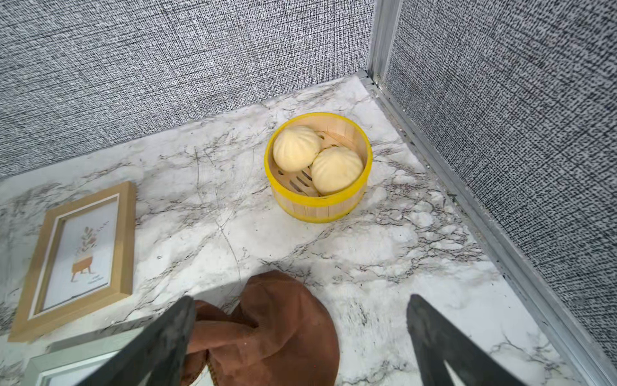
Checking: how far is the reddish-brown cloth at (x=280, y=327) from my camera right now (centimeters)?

~22.8 cm

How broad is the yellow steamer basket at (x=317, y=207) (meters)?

~0.156 m

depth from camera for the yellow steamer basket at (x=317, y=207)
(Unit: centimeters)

~29.3 cm

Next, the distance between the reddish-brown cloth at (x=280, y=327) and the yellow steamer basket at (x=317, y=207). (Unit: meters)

~0.138 m

